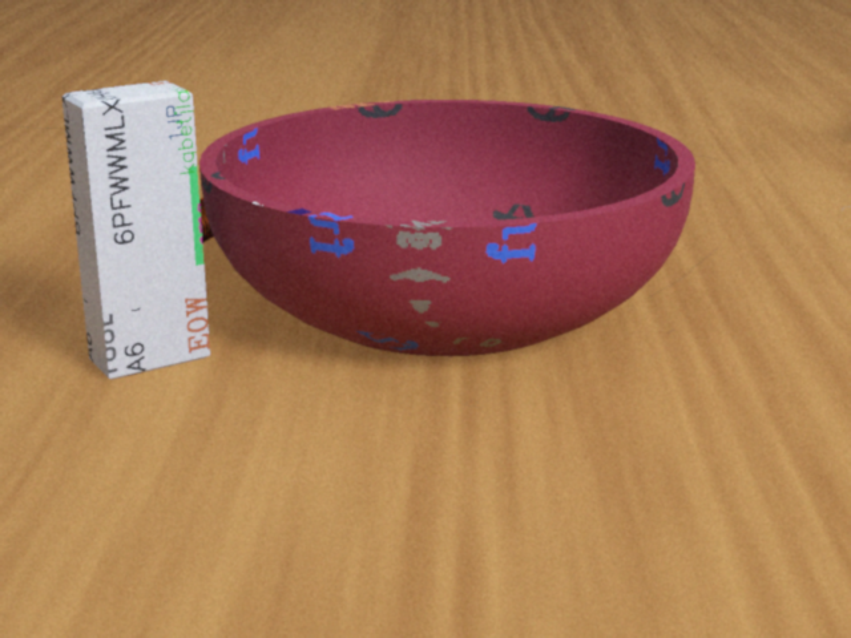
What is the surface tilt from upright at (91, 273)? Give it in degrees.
0

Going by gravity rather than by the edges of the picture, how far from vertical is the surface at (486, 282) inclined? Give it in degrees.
14

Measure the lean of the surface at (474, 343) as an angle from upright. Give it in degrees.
52

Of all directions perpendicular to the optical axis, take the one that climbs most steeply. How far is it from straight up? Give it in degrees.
22

